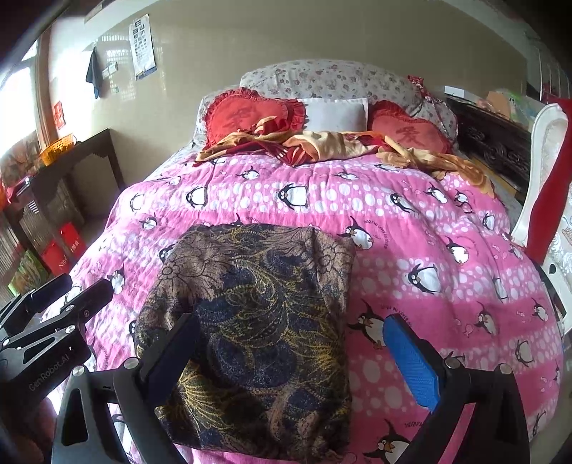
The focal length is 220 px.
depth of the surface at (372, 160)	455 millimeters
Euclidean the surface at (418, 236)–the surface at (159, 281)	360 millimeters
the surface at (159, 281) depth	225 millimeters
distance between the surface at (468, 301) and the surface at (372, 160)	367 millimeters
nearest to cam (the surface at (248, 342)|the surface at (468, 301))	the surface at (248, 342)
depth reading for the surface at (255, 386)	162 millimeters
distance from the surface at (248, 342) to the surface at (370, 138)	577 millimeters
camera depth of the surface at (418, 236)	293 millimeters
